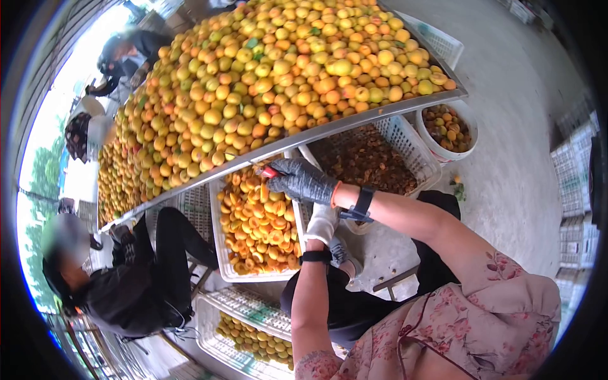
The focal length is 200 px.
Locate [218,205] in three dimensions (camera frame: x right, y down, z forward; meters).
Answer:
(-0.349, 0.097, 0.695)

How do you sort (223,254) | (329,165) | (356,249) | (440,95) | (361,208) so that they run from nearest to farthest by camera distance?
1. (361,208)
2. (440,95)
3. (223,254)
4. (356,249)
5. (329,165)

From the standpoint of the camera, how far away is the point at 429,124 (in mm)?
610

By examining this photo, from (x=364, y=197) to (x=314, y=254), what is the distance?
5.97 inches

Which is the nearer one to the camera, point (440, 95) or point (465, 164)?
point (440, 95)

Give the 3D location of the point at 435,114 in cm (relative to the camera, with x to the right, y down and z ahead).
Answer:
(49.8, -26.0, 60.6)

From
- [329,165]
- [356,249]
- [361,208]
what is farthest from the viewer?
[329,165]

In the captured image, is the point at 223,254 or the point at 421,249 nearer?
the point at 421,249

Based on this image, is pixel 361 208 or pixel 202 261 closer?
pixel 361 208

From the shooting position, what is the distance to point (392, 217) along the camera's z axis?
29.3 cm

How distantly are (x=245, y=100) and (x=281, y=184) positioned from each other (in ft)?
1.055

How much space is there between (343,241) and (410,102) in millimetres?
576

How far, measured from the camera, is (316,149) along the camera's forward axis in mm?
901

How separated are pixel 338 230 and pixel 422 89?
2.068 ft

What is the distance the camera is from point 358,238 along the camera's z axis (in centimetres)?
75.8

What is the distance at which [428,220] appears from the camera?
10.43 inches

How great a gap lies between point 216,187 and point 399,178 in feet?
2.400

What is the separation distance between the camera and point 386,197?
0.955 feet

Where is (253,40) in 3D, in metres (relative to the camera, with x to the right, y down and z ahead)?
(-0.158, -0.405, 0.439)

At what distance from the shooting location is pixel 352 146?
839mm

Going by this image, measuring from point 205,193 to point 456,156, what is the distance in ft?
3.632

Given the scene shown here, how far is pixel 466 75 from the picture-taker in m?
0.712

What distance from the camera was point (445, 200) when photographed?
364mm
